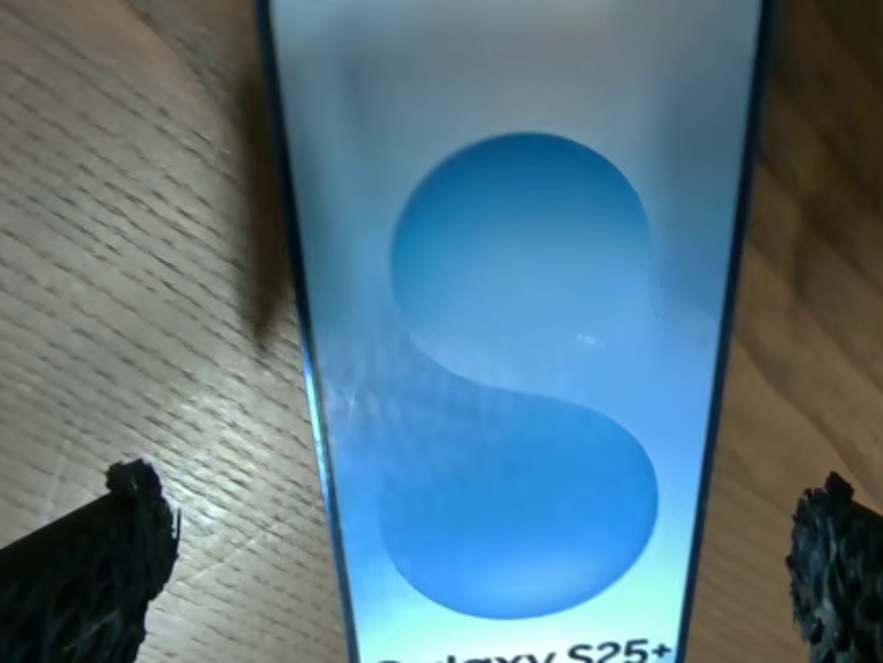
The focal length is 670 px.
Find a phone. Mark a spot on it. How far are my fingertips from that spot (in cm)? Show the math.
Where the fingertips would meet: pixel (472, 531), depth ≈ 9.5 cm
Phone: pixel (512, 74), depth ≈ 10.0 cm
Ahead = object depth - fingertip depth = 10.0 - 9.5 = 0.5 cm
Right of the fingertips ≈ 0.6 cm
Down from the fingertips ≈ -6.7 cm
Straight-line distance = √(ahead² + right² + down²) = √(0.5² + 0.6² + (-6.7)²) = 6.7 cm
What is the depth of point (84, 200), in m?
0.107
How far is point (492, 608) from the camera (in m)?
0.141
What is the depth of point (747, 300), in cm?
12.7
